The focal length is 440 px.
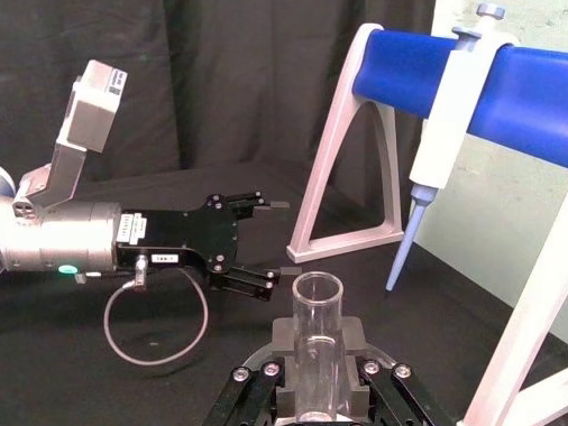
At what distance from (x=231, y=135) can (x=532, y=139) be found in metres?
0.611

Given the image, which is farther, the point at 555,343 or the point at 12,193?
the point at 555,343

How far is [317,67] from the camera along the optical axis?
82.2cm

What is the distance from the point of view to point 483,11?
310mm

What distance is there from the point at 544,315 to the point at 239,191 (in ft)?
1.735

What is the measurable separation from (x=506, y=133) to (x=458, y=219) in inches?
24.85

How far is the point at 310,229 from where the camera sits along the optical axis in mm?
545

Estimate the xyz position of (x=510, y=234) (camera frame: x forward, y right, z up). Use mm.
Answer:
(809, 414, -40)

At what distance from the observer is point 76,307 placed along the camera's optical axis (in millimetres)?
457

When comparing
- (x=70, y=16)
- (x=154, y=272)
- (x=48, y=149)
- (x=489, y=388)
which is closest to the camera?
(x=489, y=388)

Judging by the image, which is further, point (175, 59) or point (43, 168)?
point (175, 59)

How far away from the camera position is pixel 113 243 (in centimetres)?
34.6

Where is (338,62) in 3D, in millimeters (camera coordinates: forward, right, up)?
(827, 103, 287)

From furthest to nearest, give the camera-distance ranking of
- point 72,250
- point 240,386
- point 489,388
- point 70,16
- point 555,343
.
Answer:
1. point 70,16
2. point 555,343
3. point 72,250
4. point 489,388
5. point 240,386

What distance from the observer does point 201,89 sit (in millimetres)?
773

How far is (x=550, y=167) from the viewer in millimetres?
712

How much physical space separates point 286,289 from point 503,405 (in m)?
0.245

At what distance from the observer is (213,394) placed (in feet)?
1.204

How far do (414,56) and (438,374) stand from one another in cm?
29.1

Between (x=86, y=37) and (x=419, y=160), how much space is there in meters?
0.552

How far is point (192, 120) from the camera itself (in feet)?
2.605

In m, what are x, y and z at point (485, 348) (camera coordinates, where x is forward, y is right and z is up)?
(0.434, 0.196, -0.132)
